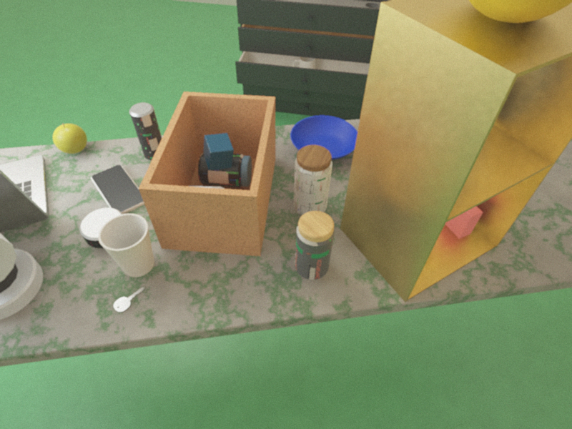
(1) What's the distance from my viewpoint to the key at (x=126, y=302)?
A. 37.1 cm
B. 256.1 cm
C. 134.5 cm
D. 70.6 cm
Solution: D
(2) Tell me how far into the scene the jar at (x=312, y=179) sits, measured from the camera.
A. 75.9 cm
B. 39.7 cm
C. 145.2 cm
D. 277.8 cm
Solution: A
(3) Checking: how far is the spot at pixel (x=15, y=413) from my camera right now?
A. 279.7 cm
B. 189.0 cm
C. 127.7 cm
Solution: C
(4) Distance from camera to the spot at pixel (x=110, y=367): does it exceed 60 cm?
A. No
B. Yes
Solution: B
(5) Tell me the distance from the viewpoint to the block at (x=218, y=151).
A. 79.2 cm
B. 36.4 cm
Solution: A
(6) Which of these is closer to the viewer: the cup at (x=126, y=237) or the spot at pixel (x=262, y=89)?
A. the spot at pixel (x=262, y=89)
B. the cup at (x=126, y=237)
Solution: B
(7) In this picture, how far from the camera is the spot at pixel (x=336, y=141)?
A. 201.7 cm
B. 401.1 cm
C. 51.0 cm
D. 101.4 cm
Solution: D
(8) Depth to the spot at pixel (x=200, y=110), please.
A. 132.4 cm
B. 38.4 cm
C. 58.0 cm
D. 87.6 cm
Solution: D
